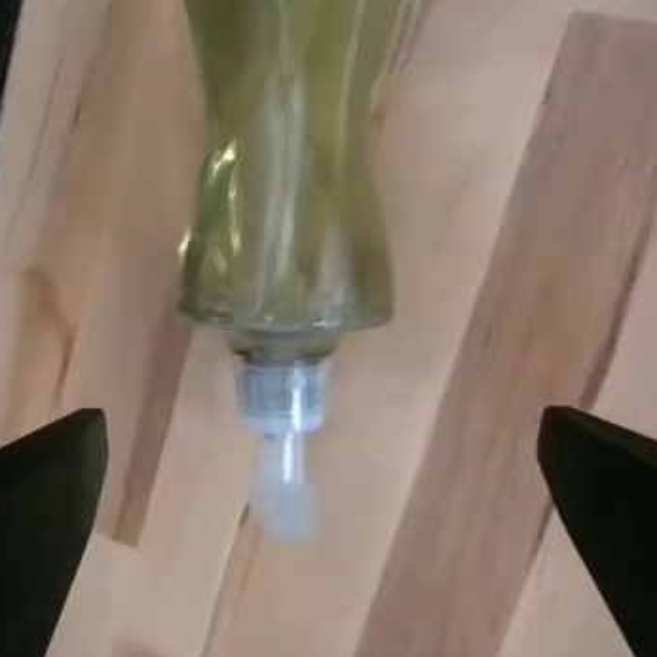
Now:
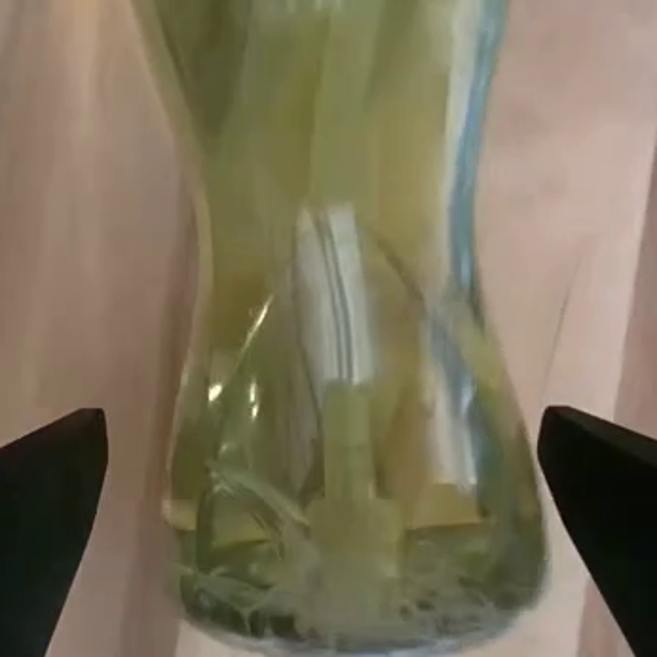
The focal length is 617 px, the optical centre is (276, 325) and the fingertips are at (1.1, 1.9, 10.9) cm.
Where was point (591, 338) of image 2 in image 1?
[475, 220]
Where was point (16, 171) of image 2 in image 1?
[119, 67]
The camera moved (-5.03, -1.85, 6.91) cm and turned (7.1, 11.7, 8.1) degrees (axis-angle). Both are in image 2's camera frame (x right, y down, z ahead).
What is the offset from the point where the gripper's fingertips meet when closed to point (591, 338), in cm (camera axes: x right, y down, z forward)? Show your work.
Match in image 1: (475, 220)
Lens distortion: small
Without the rotation = (475, 220) rotated by (-7.1, -11.7, -8.1) degrees = (331, 283)
Disparity in x = 331 - 591 = -260 px
Pixels from centre = 331 - 276 = 55 px
Depth = (focal length * move right - pixels from centre * move ahead) / disparity = (617 * (-5.03) - 55 * 6.91) / (-260) = (-3103.51 - 380.05) / (-260) = -3483.56 / (-260) = 13.4 cm
Right of the camera = (x - centre x) * depth / focal length = (591 - 276) * 13.4 / 617 = 6.8 cm
Down from the camera = (y - centre y) * depth / focal length = (338 - 325) * 13.4 / 617 = 0.3 cm
From the fingertips = (right, down, depth) - fingertips = (6.8, 0.3, 13.4) - (1.1, 1.9, 10.9) = (5.7, -1.6, 2.5) cm
Between the fingers? no
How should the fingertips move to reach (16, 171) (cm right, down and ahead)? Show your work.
Match in image 1: (119, 67)
Lens distortion: small
Without the rotation = (119, 67) rotated by (-7.1, -11.7, -8.1) degrees = (-46, 170)
Disparity in x = -46 - 16 = -62 px
Pixels from centre = -46 - 276 = -322 px
Depth = (focal length * move right - pixels from centre * move ahead) / disparity = (617 * (-5.03) - (-322) * 6.91) / (-62) = (-3103.51 - (-2225.02)) / (-62) = -878.49 / (-62) = 14.2 cm
Right of the camera = (x - centre x) * depth / focal length = (16 - 276) * 14.2 / 617 = -6.0 cm
Down from the camera = (y - centre y) * depth / focal length = (171 - 325) * 14.2 / 617 = -3.5 cm
From the fingertips = (right, down, depth) - fingertips = (-6.0, -3.5, 14.2) - (1.1, 1.9, 10.9) = (-7.1, -5.4, 3.3) cm
Between the fingers? no
